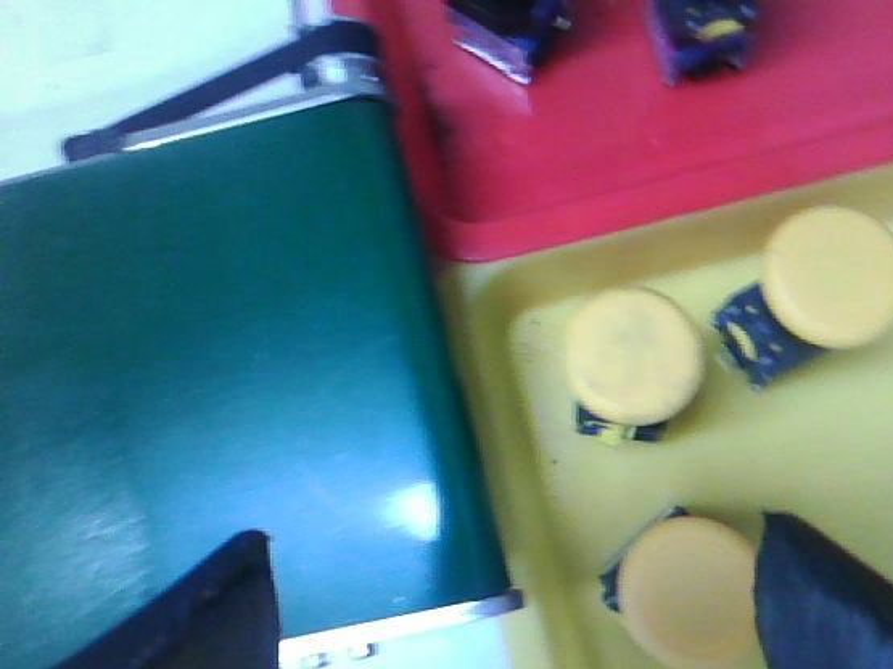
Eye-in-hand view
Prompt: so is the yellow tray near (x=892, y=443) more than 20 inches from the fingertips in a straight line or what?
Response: No.

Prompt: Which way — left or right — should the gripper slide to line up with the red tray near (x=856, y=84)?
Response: right

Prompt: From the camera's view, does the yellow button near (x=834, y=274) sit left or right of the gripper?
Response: right

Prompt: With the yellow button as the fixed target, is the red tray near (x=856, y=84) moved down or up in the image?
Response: down

